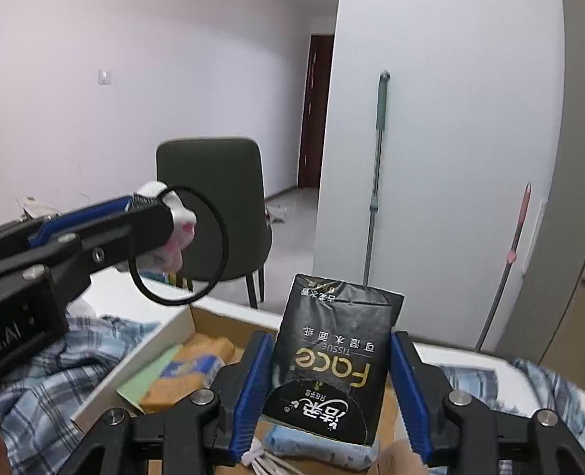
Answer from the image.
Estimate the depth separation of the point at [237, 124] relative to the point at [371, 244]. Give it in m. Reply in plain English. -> By about 1.5 m.
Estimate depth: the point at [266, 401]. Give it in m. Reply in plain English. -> Looks like 0.1 m.
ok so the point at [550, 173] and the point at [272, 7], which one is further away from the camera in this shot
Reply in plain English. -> Looks like the point at [272, 7].
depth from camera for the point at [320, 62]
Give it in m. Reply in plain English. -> Approximately 3.6 m.
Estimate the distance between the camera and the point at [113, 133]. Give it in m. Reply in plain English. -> Roughly 1.6 m.
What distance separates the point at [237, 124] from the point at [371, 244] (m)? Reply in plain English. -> It comes to 2.0 m.
